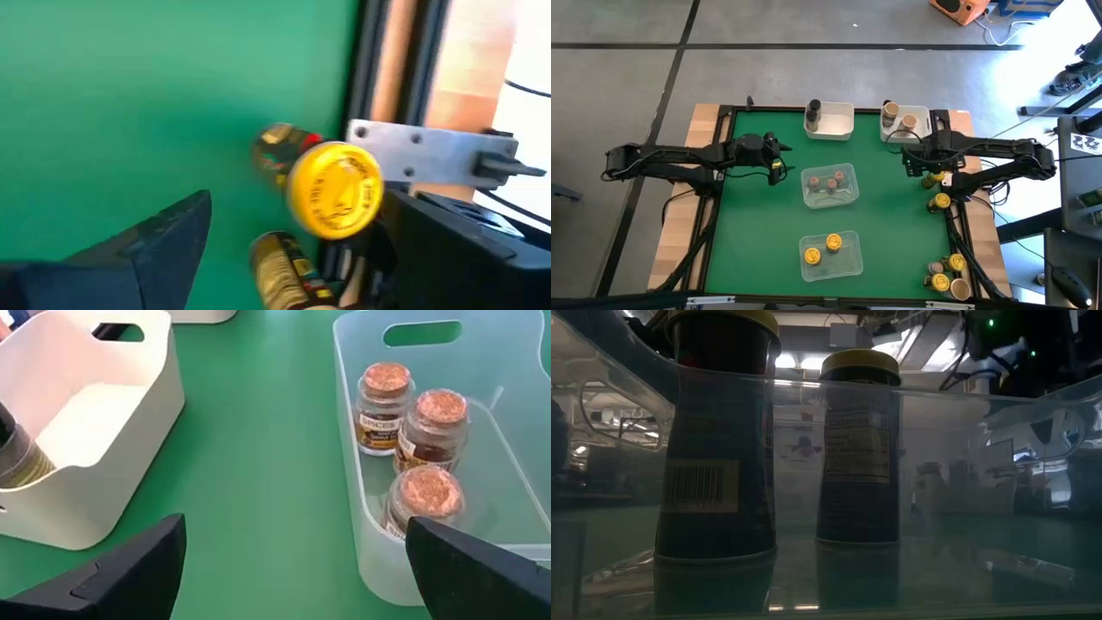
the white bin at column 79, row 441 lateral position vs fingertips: 0.17 meters left
